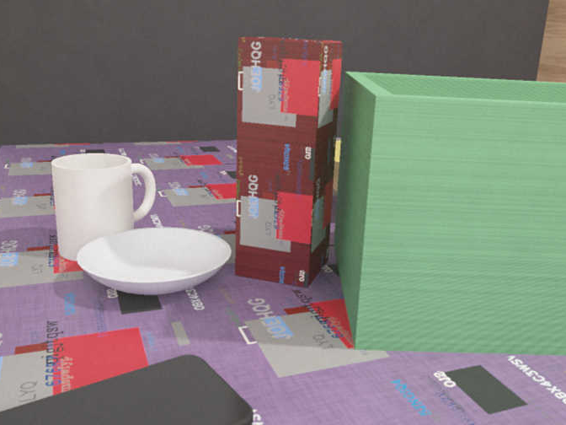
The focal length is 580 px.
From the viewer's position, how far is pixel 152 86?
1.022 meters

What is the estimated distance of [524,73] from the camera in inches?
50.53

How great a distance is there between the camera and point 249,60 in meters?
0.447

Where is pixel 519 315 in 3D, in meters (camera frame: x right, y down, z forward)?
(0.159, 0.069, 0.385)

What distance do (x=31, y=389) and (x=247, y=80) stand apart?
0.259 meters

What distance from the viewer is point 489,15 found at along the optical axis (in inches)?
47.60

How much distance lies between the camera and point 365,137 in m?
0.379

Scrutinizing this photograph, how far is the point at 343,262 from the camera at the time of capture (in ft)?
1.602

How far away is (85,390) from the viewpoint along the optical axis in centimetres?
32.9

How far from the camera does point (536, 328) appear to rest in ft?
1.272

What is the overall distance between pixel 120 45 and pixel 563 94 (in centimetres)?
72.1

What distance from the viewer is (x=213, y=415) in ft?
1.020

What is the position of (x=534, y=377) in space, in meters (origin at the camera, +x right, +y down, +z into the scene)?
(0.161, 0.106, 0.367)

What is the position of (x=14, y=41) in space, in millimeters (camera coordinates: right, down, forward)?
(-417, -266, 933)

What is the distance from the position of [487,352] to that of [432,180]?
0.129 meters

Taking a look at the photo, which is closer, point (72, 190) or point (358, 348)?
point (358, 348)

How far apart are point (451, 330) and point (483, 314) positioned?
0.077 ft

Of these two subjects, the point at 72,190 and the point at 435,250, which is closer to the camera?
the point at 435,250

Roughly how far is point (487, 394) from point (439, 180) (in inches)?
5.25

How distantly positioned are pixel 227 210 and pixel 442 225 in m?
0.357
